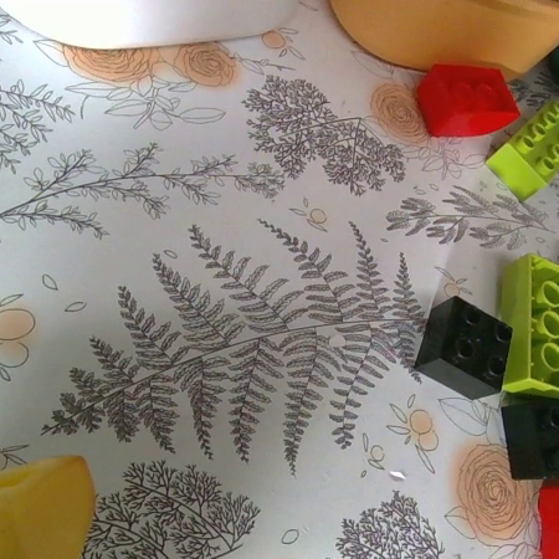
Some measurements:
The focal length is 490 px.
[request] If the lime square brick at x=527, y=162 were dragged vertically to the bottom of the photo, would the bottom-left quarter contain it?
[reply] no
[request] Which way should the gripper move sideways to bump into the lime square brick at x=527, y=162, right or left, from the camera's view?
[reply] right
